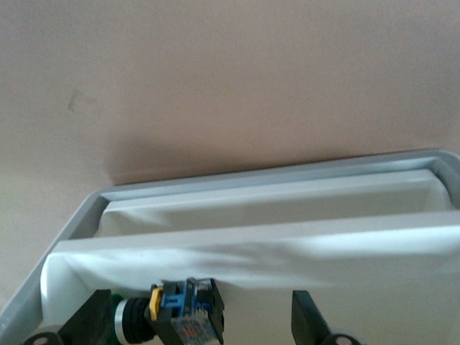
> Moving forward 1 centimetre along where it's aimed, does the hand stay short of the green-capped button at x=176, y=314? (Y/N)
Y
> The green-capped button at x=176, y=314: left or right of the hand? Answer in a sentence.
For the green-capped button at x=176, y=314, it's left.
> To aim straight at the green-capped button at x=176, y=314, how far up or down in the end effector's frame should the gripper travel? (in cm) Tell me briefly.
Should be 1.4 centimetres down.
